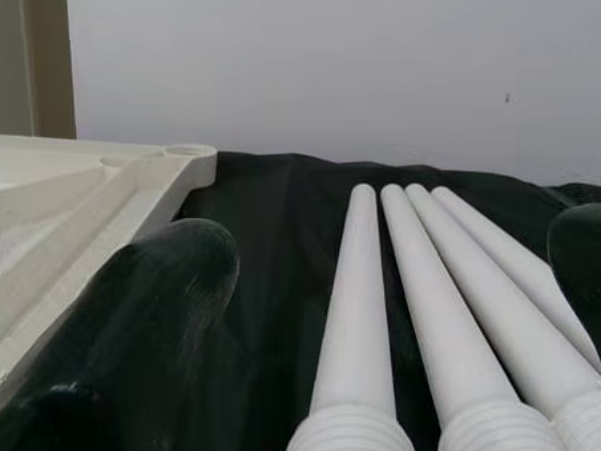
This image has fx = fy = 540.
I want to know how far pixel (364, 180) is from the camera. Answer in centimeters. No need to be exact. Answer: Roughly 57cm from the viewpoint.
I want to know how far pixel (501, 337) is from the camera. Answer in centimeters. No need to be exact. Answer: Roughly 26cm from the viewpoint.
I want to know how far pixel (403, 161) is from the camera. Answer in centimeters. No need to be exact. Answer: Roughly 65cm from the viewpoint.
